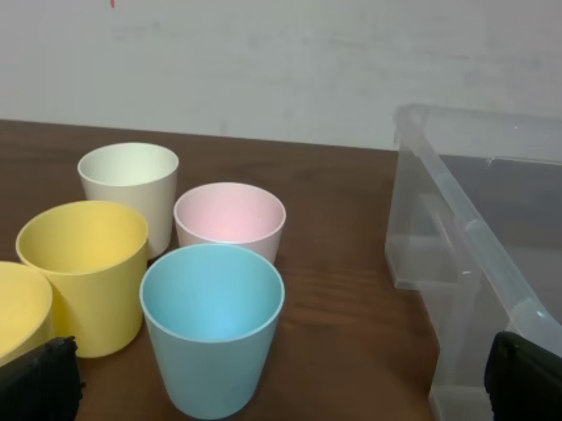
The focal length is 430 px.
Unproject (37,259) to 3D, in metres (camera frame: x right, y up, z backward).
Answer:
(-0.162, -0.032, -0.280)

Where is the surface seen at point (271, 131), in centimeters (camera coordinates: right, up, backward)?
(-1.4, 11.0, -59.6)

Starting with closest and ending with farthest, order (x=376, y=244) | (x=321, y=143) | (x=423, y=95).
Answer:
(x=376, y=244) < (x=423, y=95) < (x=321, y=143)

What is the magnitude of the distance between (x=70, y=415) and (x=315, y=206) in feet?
1.27

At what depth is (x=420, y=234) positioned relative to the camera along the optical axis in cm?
34.0

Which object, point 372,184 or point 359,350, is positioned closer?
point 359,350

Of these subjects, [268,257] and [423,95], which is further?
[423,95]

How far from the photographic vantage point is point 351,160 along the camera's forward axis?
576 mm

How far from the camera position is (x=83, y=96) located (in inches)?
22.57

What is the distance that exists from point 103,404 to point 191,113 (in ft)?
1.36

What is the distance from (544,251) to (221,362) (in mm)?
358

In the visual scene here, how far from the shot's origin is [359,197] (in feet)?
1.62

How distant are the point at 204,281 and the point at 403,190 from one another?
0.616 feet

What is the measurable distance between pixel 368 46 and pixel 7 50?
0.47m

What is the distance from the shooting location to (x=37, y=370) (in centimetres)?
8.3

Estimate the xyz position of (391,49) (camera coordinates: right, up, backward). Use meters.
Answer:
(0.139, 0.202, -0.533)

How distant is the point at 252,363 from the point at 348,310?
12.7 cm

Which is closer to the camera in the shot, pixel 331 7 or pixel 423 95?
pixel 331 7

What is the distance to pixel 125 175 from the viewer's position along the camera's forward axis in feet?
1.28

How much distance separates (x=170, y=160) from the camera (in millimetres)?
383

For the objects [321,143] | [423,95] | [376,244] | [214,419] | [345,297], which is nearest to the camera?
[214,419]

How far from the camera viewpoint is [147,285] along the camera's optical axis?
9.32 inches

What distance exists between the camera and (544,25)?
1.700ft
